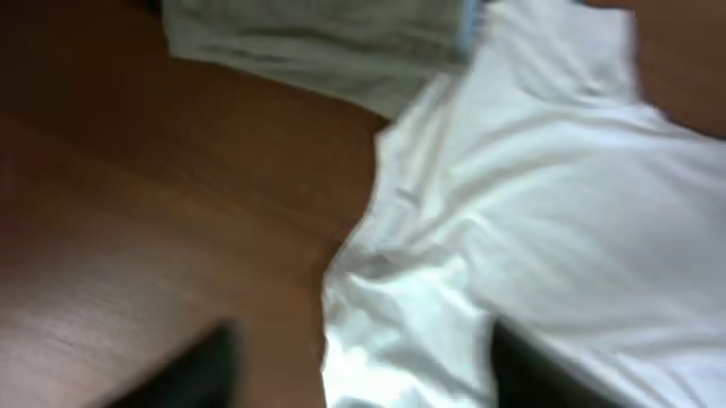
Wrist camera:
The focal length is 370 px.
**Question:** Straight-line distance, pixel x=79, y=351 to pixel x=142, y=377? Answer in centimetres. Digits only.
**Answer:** 6.9

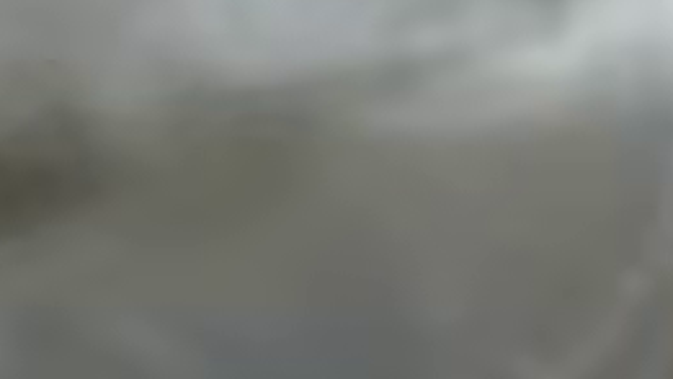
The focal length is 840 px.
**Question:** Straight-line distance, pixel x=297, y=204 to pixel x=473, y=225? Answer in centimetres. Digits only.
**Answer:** 7.4

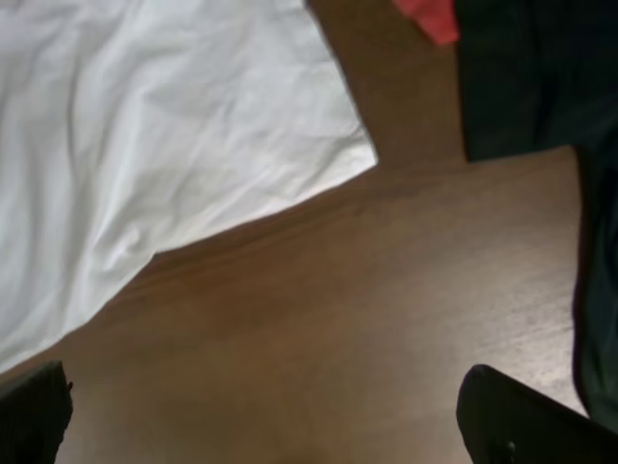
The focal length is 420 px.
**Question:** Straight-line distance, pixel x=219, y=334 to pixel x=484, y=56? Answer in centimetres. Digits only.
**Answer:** 30.6

